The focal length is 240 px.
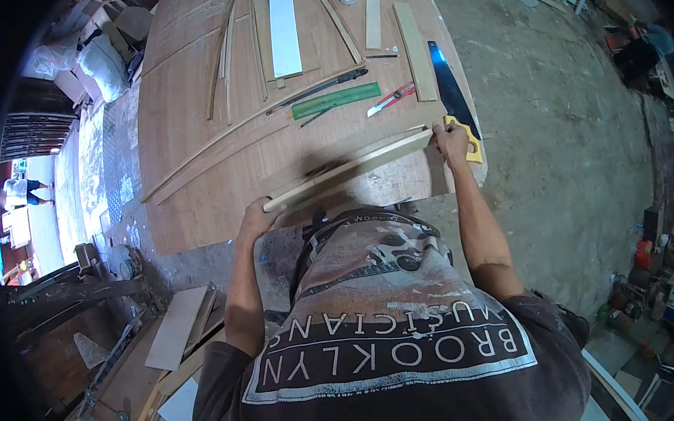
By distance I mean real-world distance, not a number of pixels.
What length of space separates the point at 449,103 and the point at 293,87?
457 millimetres

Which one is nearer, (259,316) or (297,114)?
(259,316)

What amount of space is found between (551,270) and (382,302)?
6.928 ft

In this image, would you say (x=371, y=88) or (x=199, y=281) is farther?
(x=199, y=281)

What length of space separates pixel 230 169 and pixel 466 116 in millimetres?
727

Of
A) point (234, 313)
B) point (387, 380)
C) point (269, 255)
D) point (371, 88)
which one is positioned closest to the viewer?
point (387, 380)

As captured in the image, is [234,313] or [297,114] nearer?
[234,313]

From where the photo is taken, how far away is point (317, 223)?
53.9 centimetres

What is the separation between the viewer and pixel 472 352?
0.511 ft

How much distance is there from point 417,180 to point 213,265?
157.1 cm

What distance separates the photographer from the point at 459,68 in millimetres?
586

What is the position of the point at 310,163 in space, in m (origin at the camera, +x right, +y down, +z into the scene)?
(-0.074, -0.128, 0.654)

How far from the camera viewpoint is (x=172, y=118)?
2.323 feet

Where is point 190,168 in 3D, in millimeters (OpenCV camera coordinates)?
(-505, -151, 713)

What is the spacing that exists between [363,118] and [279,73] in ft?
0.935

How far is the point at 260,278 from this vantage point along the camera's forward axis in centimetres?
162.2

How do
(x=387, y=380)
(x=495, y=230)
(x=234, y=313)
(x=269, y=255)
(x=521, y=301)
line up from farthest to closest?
(x=269, y=255) > (x=234, y=313) > (x=495, y=230) > (x=521, y=301) > (x=387, y=380)

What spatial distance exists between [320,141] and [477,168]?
46.5 centimetres

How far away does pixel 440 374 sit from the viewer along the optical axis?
144 millimetres

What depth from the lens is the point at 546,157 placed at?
4.175 feet

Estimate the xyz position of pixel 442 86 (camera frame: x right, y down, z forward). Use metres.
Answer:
(0.301, -0.374, 0.599)

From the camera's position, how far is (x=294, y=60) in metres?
0.600

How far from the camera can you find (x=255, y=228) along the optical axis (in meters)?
0.532
